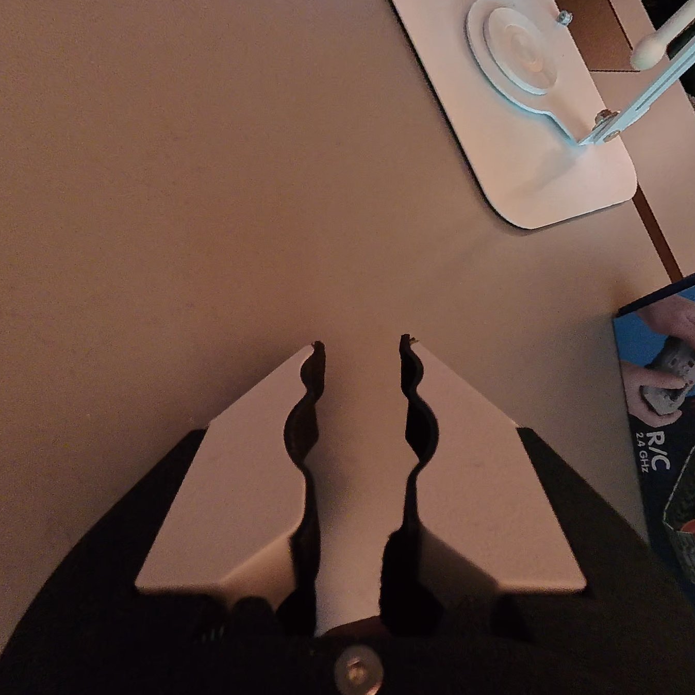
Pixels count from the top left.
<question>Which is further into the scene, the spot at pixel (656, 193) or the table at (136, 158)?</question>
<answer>the spot at pixel (656, 193)</answer>
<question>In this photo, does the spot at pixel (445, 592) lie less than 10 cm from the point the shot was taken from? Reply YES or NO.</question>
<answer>YES</answer>
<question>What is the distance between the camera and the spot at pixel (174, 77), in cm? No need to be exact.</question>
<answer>19 cm</answer>
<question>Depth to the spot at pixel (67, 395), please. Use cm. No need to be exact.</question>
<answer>14 cm</answer>
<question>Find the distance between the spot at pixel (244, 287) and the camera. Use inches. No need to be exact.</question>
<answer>7 in</answer>
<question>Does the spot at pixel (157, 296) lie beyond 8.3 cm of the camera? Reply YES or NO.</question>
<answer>YES</answer>
